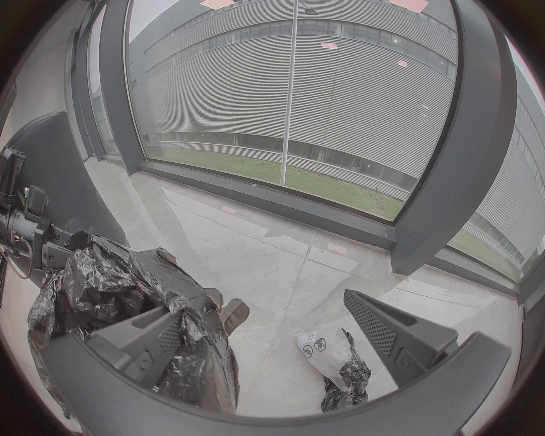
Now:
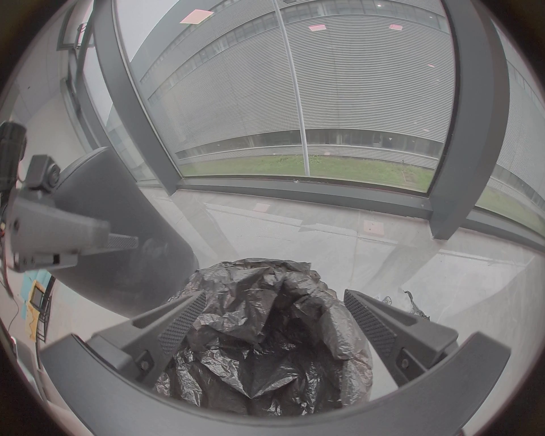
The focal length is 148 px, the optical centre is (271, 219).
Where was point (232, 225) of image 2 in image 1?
[175, 219]
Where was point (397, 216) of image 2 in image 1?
[356, 241]
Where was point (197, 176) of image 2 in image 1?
[160, 160]
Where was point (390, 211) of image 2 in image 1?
[348, 234]
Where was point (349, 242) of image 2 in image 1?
[295, 262]
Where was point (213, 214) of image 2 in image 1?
[160, 204]
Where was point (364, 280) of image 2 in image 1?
[302, 310]
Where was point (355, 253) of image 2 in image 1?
[298, 277]
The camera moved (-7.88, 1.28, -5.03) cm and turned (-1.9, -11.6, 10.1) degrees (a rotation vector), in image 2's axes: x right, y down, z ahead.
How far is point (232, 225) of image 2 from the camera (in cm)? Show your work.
Same point in image 1: (175, 219)
Lens distortion: too large to triangulate
Estimated depth ≈ 56.4 cm
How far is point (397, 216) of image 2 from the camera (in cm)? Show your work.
Same point in image 1: (356, 241)
Lens distortion: too large to triangulate
Estimated depth ≈ 41.8 cm
